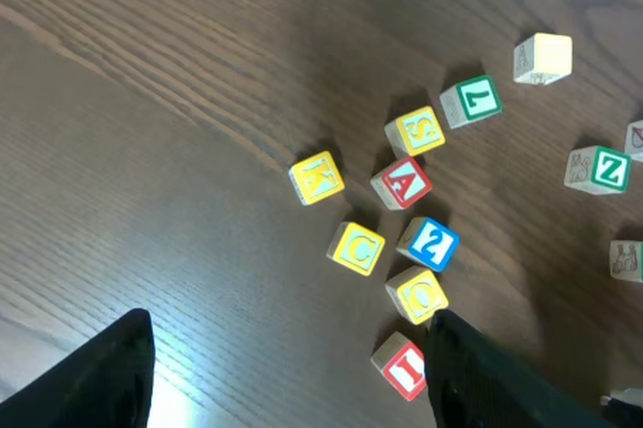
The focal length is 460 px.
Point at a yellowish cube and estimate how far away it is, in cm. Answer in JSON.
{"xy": [416, 136], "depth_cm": 33.7}
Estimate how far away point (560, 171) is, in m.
0.376
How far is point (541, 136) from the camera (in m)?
0.377
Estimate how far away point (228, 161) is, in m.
0.355
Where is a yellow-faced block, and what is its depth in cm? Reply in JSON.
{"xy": [315, 178], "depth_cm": 32.9}
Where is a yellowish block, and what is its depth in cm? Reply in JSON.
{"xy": [413, 287], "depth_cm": 32.7}
